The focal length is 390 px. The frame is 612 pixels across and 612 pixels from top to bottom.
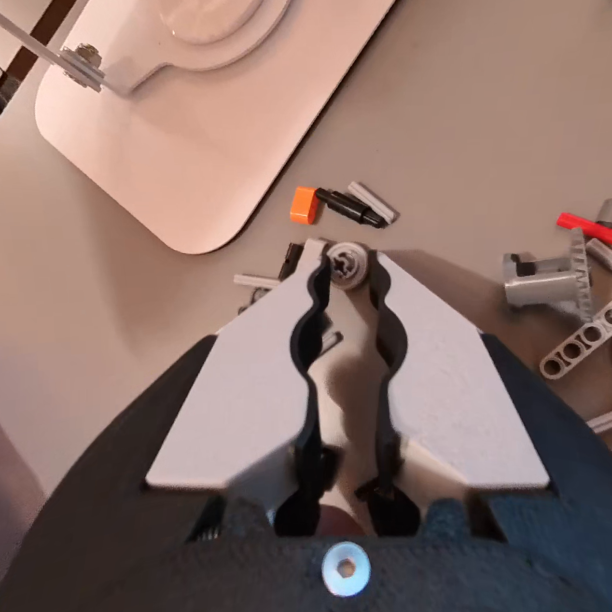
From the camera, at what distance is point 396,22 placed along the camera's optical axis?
0.158 meters

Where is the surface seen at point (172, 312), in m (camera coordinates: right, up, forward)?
(-0.060, -0.003, 0.190)

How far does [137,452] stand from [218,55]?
0.592 ft

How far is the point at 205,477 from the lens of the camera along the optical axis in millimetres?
67

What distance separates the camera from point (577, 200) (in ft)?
0.404

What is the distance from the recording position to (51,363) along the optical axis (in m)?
0.218

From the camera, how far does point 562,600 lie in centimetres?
4.4

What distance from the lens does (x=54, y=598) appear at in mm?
55

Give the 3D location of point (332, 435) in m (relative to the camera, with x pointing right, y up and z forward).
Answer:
(0.012, -0.050, 0.152)

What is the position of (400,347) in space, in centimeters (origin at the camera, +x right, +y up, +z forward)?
(2.4, -1.0, 9.2)

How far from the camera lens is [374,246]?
152 mm

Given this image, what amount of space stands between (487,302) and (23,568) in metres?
0.133

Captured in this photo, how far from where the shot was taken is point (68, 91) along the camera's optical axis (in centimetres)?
23.0

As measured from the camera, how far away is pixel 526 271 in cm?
12.0

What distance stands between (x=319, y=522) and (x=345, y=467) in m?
0.024
